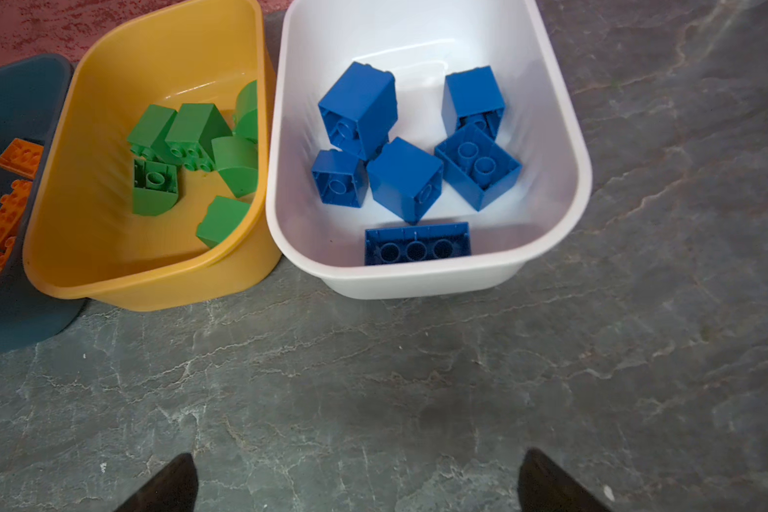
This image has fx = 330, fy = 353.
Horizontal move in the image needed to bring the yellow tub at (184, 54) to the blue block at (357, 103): right.
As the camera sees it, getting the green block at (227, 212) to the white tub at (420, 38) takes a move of 14.4 centimeters to the right, 15.3 centimeters up and 5.9 centimeters forward.
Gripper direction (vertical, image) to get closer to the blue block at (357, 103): up.
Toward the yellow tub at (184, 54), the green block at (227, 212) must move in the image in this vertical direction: up.
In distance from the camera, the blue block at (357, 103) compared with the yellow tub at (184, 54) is closer.
